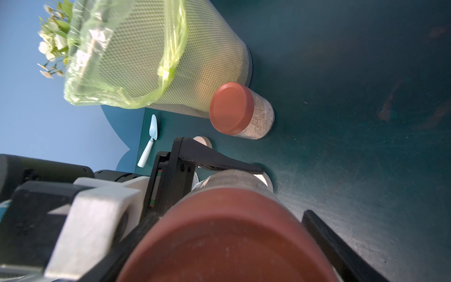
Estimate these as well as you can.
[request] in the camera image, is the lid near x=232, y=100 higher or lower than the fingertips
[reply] In the camera image, the lid near x=232, y=100 appears higher than the fingertips.
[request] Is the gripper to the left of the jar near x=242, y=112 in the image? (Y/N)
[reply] Y
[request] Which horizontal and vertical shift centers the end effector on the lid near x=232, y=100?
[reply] Just 9 millimetres to the right and 17 millimetres up.
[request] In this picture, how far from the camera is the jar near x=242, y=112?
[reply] 241 millimetres.
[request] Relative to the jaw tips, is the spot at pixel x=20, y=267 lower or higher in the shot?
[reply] In the shot, the spot at pixel x=20, y=267 appears lower than the jaw tips.
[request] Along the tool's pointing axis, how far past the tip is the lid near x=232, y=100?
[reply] About 187 millimetres along the axis.
